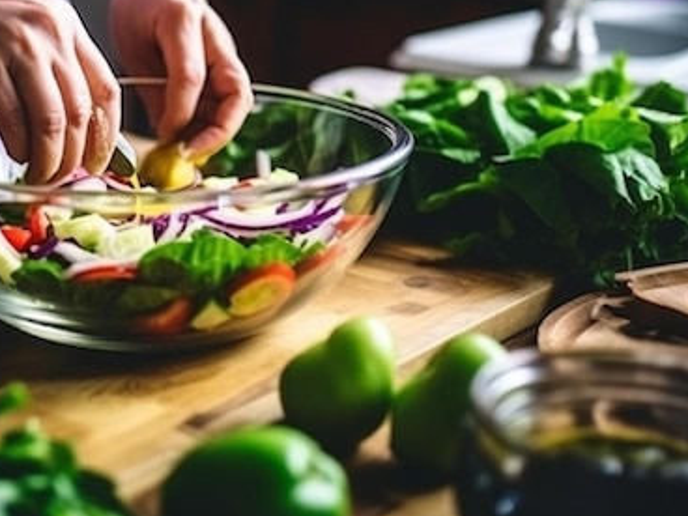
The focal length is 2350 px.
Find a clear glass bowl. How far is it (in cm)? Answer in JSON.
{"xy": [182, 232], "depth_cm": 125.4}
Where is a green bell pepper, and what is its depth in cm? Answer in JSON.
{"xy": [438, 406], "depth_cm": 109.9}
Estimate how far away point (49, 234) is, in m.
1.264
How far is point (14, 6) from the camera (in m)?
1.245
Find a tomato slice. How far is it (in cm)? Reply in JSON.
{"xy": [262, 288], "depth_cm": 121.4}
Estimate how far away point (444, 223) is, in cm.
146.3
